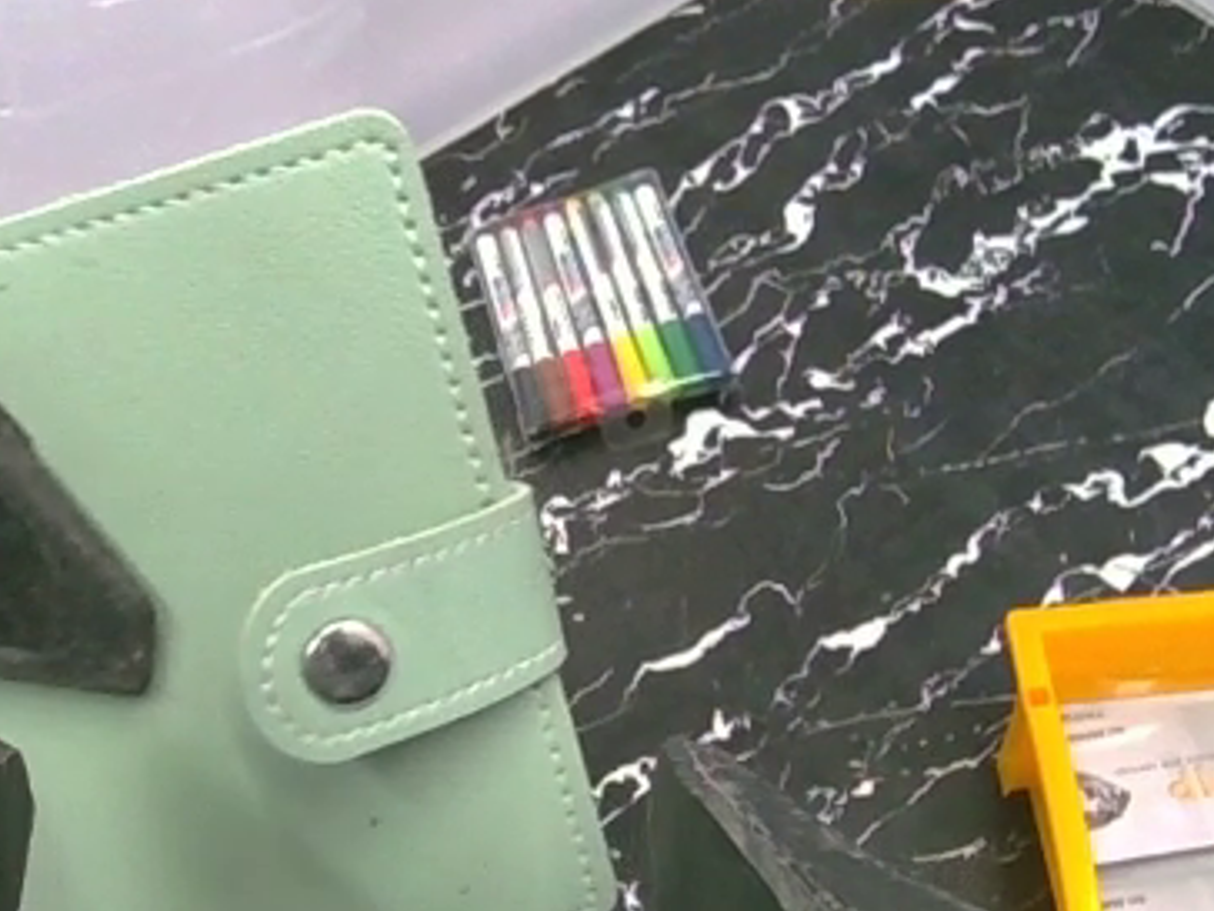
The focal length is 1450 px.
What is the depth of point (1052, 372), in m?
0.650
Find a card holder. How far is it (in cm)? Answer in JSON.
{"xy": [318, 825], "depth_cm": 17.9}
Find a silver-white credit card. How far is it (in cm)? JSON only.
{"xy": [1195, 765], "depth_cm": 52.7}
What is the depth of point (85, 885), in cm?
18.6
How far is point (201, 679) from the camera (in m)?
0.174
